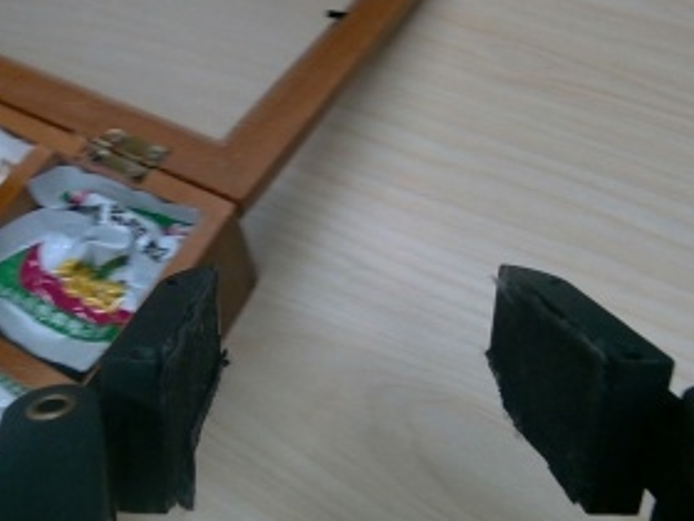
The picture puts the box wall located at (x=236, y=274) at a depth of seventeen centimetres.
The picture puts point (x=85, y=343) at a depth of thirteen centimetres.
The picture puts point (x=692, y=40) at a depth of twenty-six centimetres.
The picture puts point (x=68, y=3) at a depth of twenty-seven centimetres.
The picture puts point (x=209, y=236) at a depth of fifteen centimetres.
The picture puts point (x=643, y=465) at a depth of seven centimetres.
Point (x=422, y=33) appears at a camera distance of twenty-six centimetres.
